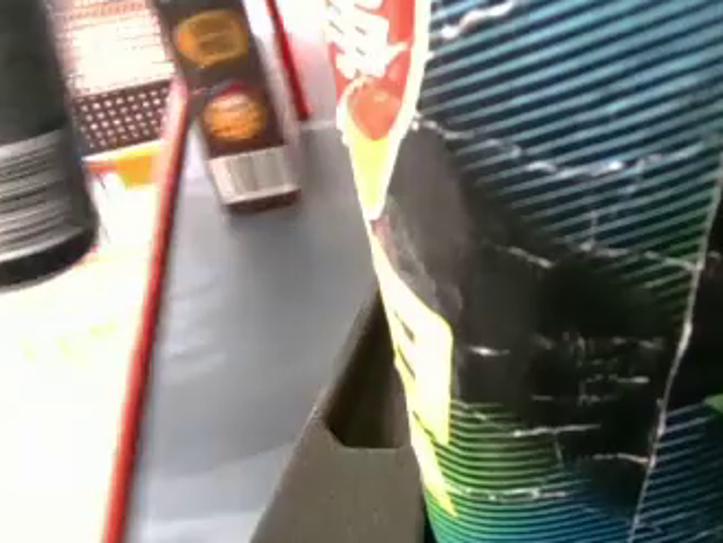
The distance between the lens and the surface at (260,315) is 356 mm.
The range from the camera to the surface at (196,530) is 270 mm.
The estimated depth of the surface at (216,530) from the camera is 268 mm.
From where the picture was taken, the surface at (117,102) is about 750 mm away.
